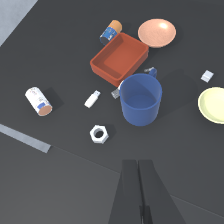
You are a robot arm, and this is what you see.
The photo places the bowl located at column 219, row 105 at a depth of 381mm.
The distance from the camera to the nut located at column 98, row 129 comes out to 389mm.
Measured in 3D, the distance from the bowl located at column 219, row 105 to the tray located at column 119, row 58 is 252mm.
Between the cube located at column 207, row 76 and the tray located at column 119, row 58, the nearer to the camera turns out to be the cube.
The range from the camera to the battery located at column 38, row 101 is 408mm.
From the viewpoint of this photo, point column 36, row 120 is 428mm away.
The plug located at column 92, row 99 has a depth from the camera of 423mm.
